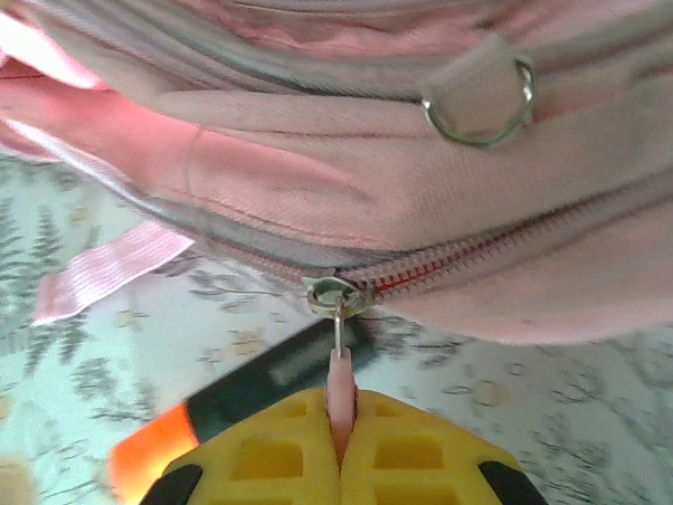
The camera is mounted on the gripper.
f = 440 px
Estimate the camera's range to point (179,469). Answer in a sentence.
=> That's 62mm.
Say which is nearer to the lens: point (617,388) or point (269,307). Answer in a sentence.
=> The nearer one is point (617,388).
What depth does the camera see point (92,213) at? Tell me briefly.
=> Close to 232mm.
Could you tell me how far apart point (103,103) and point (179,469) really are? Answer in a sentence.
=> It's about 104mm.
Can you tell me which is farther away, point (103,103) or point (204,457)? Tell me briefly.
=> Point (103,103).
Between point (96,226) and point (617,388), what's the distance? Tell me briefly.
=> roughly 243mm
